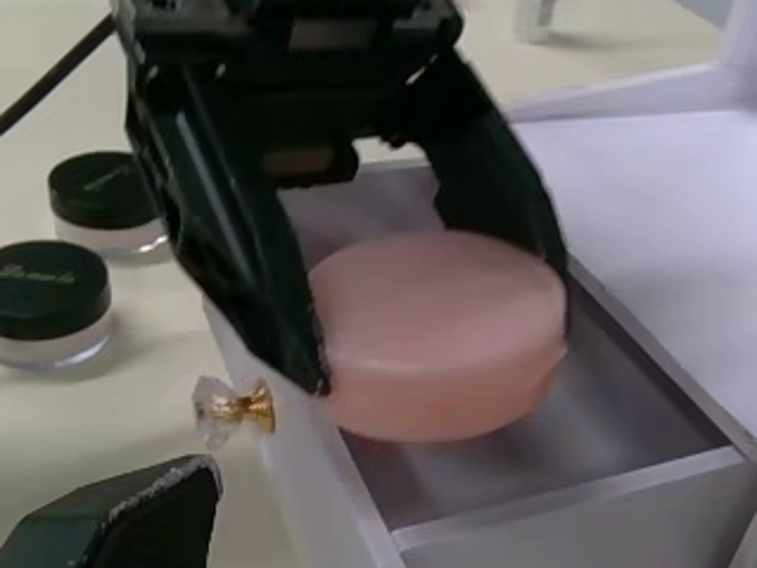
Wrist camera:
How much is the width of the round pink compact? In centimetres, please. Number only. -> 4.6
